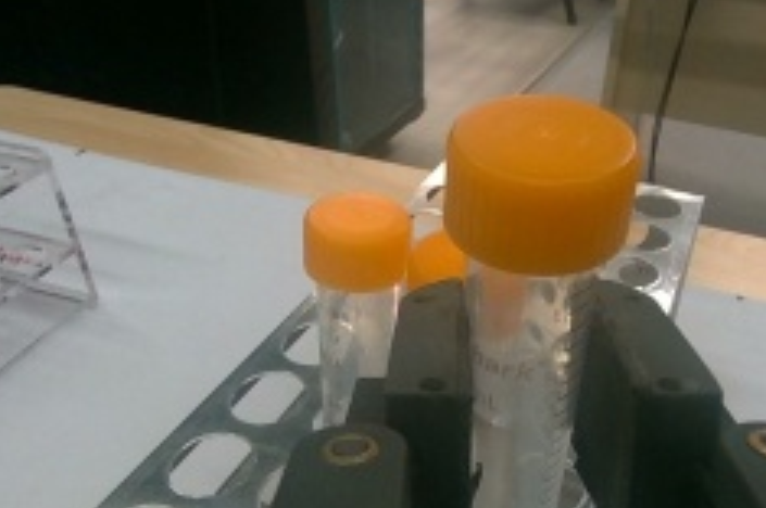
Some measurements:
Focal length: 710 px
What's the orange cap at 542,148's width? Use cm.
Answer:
Maybe 1.8 centimetres.
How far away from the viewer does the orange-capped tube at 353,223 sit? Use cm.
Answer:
13.5 centimetres.
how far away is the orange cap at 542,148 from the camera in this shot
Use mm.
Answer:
68 millimetres or so.
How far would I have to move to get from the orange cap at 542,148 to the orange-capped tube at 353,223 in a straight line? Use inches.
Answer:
It comes to 2.9 inches.
